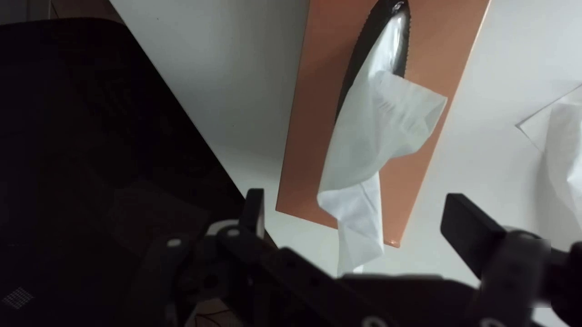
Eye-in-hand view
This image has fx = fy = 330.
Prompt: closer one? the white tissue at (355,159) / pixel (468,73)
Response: The white tissue at (355,159) is nearer the lens.

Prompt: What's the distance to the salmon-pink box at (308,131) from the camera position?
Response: That's 27.2 cm.

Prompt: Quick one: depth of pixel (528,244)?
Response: It's 11.2 cm away.

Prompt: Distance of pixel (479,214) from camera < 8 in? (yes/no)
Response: yes

